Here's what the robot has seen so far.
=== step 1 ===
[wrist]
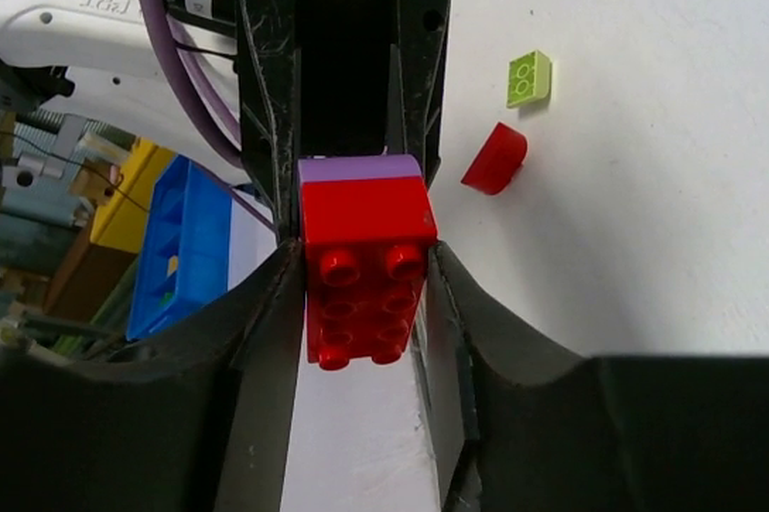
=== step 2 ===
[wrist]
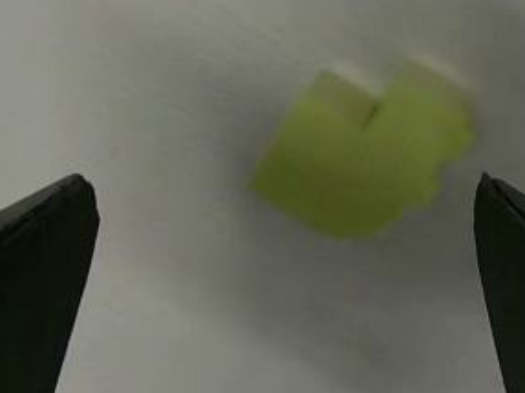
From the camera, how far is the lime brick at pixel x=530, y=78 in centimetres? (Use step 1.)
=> It's about 48.5 centimeters away.
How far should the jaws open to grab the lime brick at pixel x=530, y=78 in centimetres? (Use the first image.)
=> About 3.8 centimeters, judging by the image.
